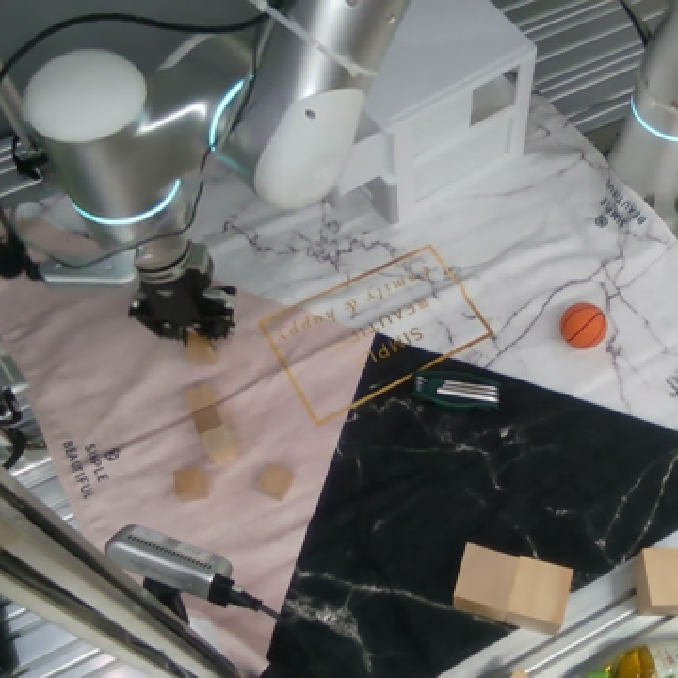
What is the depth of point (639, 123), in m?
1.10
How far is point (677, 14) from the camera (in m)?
0.95
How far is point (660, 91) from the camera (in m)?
1.03
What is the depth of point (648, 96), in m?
1.06
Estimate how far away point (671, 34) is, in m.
0.98
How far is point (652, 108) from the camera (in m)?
1.06
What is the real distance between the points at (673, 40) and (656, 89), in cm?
7.2
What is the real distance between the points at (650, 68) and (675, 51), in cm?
5.2
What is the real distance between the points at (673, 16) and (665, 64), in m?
0.06
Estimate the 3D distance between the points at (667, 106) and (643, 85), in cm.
4.2
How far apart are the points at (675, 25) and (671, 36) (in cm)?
1.6
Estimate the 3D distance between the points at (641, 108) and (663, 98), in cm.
4.7
